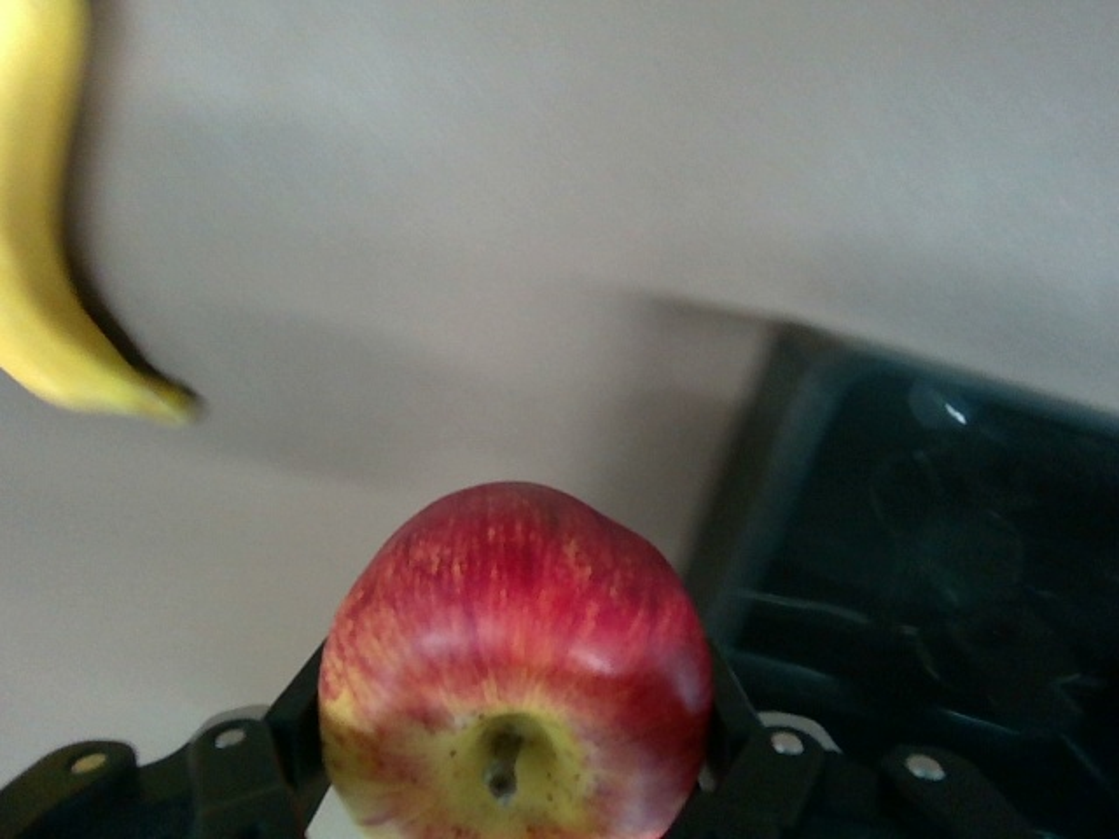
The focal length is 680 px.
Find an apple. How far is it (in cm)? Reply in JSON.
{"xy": [514, 677], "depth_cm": 10.5}
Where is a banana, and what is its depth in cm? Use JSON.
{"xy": [56, 350], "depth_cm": 28.7}
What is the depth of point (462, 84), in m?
0.261
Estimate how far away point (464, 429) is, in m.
0.310
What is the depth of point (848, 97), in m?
0.250
